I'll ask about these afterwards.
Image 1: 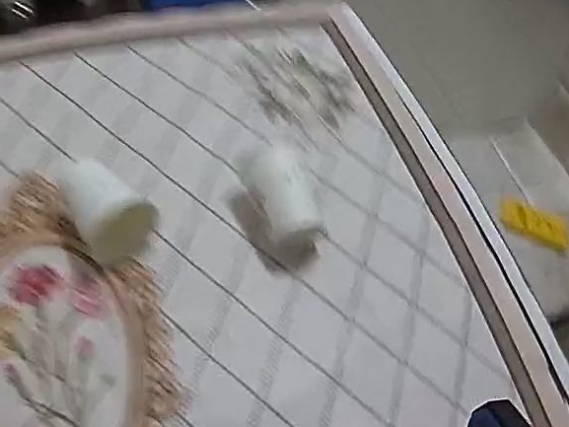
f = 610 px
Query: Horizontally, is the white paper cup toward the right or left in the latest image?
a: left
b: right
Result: a
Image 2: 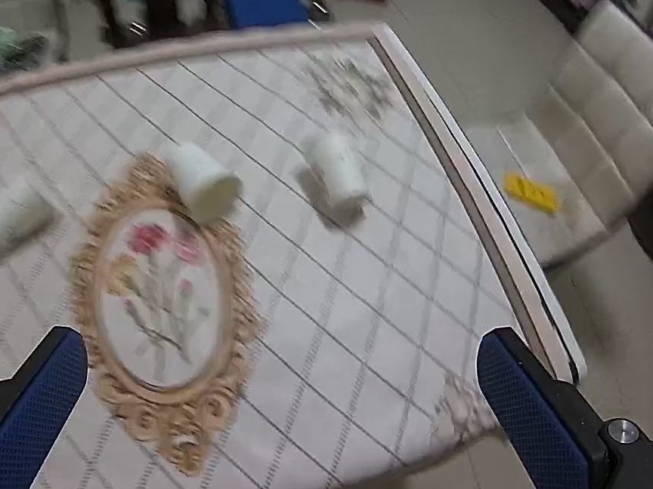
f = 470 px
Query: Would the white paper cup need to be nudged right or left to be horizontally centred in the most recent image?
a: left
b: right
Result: b
